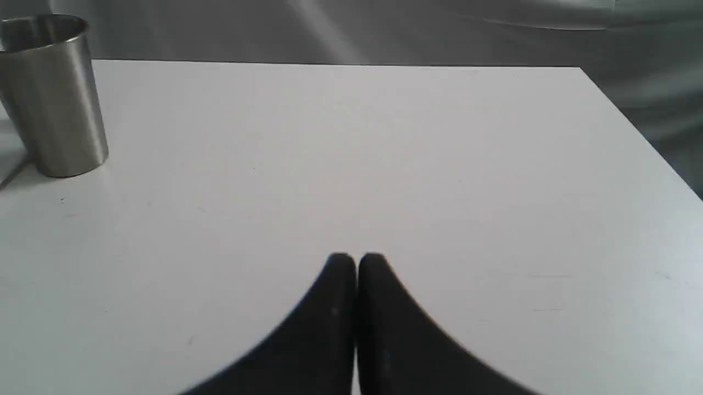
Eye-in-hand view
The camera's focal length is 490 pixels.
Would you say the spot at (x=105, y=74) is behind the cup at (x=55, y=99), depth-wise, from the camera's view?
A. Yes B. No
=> A
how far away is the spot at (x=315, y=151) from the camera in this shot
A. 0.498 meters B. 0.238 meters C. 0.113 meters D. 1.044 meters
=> A
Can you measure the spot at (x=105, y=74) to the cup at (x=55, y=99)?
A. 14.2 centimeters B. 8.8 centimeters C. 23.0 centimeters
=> C
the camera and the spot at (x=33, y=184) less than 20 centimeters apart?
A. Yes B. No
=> B
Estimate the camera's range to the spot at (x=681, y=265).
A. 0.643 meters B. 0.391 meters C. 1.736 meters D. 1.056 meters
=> B
